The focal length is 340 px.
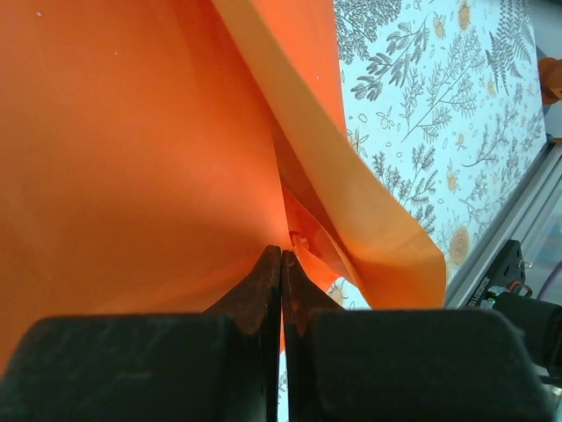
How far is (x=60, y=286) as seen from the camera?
0.440 feet

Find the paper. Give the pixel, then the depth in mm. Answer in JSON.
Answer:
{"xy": [133, 149], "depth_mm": 145}

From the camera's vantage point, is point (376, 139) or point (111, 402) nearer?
point (111, 402)

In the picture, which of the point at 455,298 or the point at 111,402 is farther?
the point at 455,298

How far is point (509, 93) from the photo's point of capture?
37.5 centimetres

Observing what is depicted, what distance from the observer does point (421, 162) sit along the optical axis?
0.931ft

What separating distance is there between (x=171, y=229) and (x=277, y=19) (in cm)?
12.2

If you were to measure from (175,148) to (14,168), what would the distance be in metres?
0.060

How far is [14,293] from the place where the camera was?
12.6cm

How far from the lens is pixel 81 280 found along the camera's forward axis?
0.138 meters

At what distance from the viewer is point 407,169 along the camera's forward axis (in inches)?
10.70

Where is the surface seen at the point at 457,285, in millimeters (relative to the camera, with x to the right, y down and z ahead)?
(180, 74, 342)

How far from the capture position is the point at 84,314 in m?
0.141

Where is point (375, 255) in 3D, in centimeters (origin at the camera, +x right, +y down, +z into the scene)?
(4.9, 2.2, 17.3)

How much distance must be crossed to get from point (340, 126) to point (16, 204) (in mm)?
173

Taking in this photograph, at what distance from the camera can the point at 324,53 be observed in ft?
0.672

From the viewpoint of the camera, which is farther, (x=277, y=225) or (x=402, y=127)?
(x=402, y=127)

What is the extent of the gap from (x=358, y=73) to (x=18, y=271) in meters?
0.215
